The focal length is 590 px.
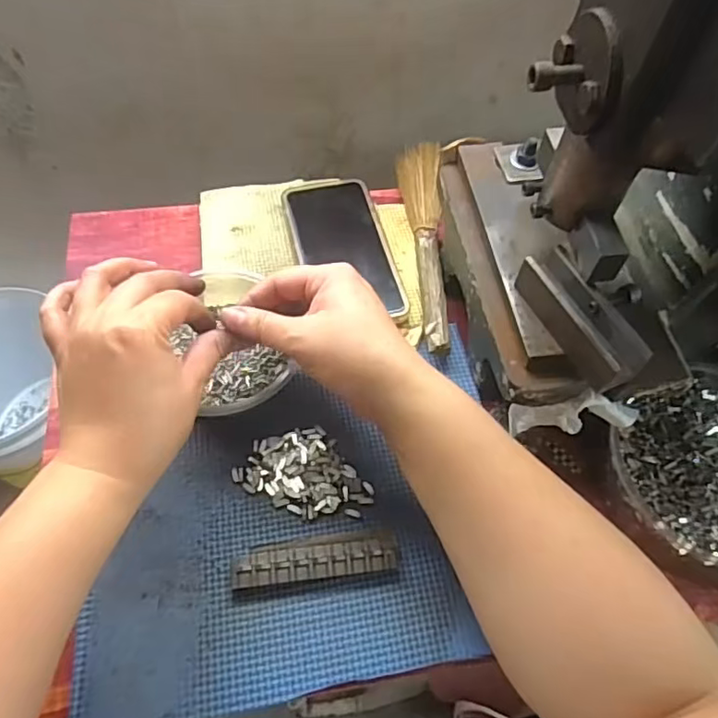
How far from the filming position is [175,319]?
0.324 metres

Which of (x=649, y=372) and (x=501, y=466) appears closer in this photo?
(x=501, y=466)

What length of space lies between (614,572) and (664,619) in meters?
0.030

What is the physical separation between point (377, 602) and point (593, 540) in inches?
5.39

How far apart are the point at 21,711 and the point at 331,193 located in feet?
1.349

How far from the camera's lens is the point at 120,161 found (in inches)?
27.15

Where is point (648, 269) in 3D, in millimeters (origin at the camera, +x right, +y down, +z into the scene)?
(208, -65, 425)

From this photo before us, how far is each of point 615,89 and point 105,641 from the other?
1.320 feet

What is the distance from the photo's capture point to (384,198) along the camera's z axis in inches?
21.75

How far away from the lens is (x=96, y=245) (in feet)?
1.657

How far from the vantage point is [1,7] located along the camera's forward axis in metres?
0.562

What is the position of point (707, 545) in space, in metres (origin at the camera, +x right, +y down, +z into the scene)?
(0.211, 0.113, 0.360)

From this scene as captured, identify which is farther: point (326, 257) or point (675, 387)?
point (326, 257)

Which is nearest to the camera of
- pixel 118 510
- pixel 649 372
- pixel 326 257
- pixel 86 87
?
pixel 118 510

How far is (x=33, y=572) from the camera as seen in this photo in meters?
0.263

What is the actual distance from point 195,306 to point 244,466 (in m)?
0.118

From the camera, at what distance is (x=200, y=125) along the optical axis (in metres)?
0.660

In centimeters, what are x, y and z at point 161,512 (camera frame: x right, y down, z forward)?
(-12.8, 9.9, 38.6)

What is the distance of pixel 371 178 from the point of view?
28.61 inches

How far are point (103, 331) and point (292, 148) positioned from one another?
0.457m

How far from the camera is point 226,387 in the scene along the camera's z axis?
0.407m

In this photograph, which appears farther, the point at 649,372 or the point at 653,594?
the point at 649,372

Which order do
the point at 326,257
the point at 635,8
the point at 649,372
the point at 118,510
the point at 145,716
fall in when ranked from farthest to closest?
1. the point at 326,257
2. the point at 649,372
3. the point at 145,716
4. the point at 118,510
5. the point at 635,8
